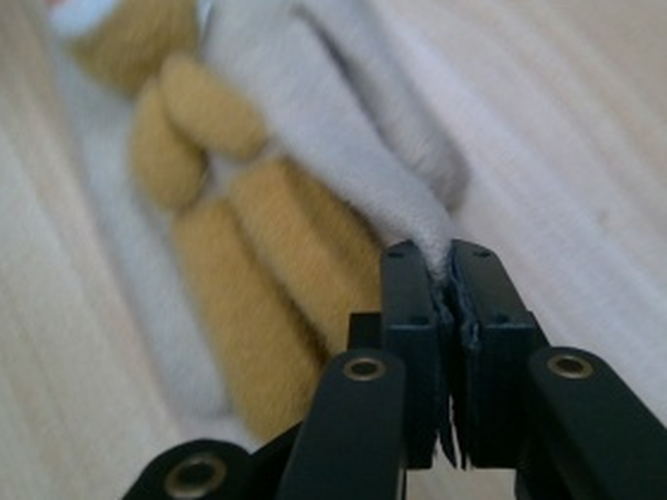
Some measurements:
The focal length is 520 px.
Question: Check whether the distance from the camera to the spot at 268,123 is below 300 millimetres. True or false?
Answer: true

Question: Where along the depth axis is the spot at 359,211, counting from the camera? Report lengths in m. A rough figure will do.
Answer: 0.13 metres

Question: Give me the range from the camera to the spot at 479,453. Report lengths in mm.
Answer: 76 millimetres

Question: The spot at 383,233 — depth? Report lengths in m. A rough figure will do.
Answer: 0.12 metres

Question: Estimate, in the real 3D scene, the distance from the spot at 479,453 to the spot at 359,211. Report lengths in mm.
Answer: 67 millimetres

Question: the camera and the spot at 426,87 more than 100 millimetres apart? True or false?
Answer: true

